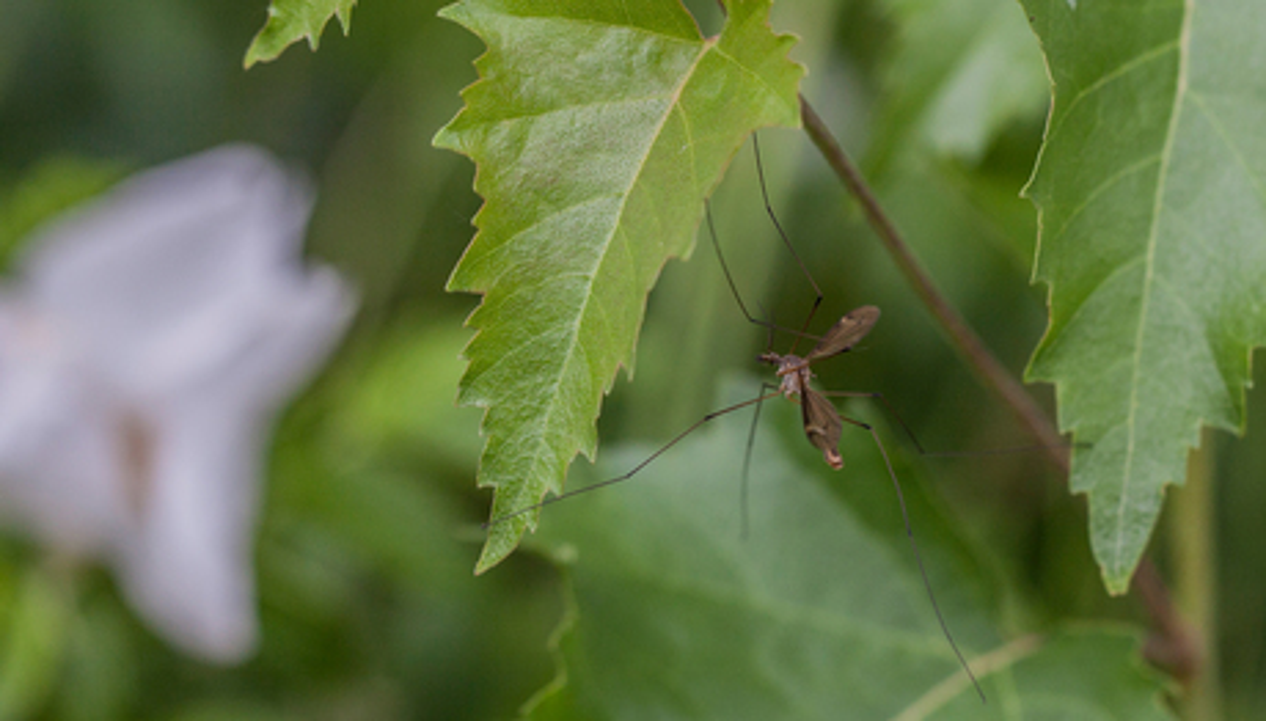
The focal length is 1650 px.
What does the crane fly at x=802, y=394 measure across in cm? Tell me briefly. The real-world width of the crane fly at x=802, y=394 is close to 4.3cm.
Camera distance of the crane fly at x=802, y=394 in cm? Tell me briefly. From where the picture was taken, the crane fly at x=802, y=394 is about 16.2cm away.
